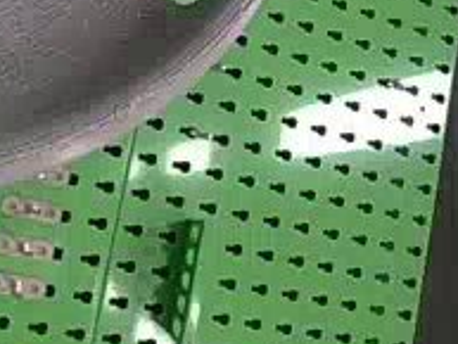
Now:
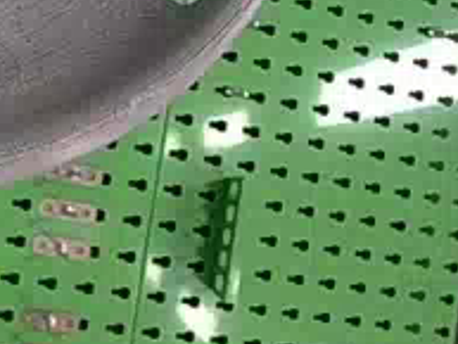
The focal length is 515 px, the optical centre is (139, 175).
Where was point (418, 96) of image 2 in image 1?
[377, 145]
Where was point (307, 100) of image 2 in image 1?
[270, 145]
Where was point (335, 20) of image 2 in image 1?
[300, 67]
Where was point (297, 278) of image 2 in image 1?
[255, 323]
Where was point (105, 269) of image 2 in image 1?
[60, 309]
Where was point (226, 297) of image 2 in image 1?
[183, 341]
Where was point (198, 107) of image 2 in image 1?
[161, 147]
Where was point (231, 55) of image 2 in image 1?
[197, 97]
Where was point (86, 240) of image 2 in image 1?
[42, 279]
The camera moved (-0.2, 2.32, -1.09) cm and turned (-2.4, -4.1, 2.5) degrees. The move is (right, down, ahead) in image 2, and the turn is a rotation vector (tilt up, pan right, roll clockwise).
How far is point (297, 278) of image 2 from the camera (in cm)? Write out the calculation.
Match in image 1: (255, 323)
Lens distortion: small
Without the rotation = (255, 323) rotated by (2.4, 4.1, -2.5) degrees = (299, 296)
Parallax in y = 296 - 278 = 18 px
Pixels from centre = 296 - 175 = 121 px
Depth = (focal length × move down - pixels from centre × move ahead) / parallax = (515 × 2.32 - 121 × (-1.09)) / 18 = (1194.8 - (-131.89)) / 18 = 1326.69 / 18 = 73.7 cm
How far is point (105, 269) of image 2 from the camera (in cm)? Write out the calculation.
Match in image 1: (60, 309)
Lens distortion: small
Without the rotation = (60, 309) rotated by (2.4, 4.1, -2.5) degrees = (103, 288)
Parallax in y = 288 - 269 = 19 px
Pixels from centre = 288 - 175 = 113 px
Depth = (focal length × move down - pixels from centre × move ahead) / parallax = (515 × 2.32 - 113 × (-1.09)) / 19 = (1194.8 - (-123.17)) / 19 = 1317.97 / 19 = 69.4 cm
